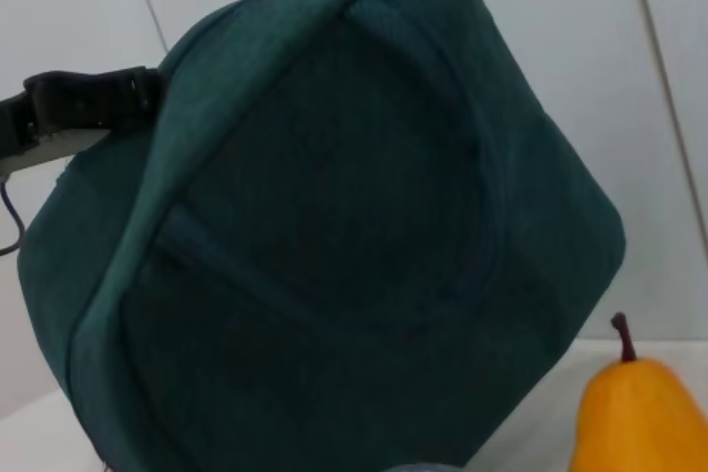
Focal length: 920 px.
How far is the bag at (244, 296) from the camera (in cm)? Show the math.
True span ≈ 21.1 cm
Opposite edges: (72, 404), (545, 110)
Span in the image = √((545 − 72)² + (404 − 110)²) = 557 px
Distance from the camera = focal length × true span / span in the image = 920 × 21.1 / 557 = 34.9 cm
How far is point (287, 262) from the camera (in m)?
0.331
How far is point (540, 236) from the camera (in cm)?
35.7
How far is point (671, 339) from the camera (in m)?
0.495
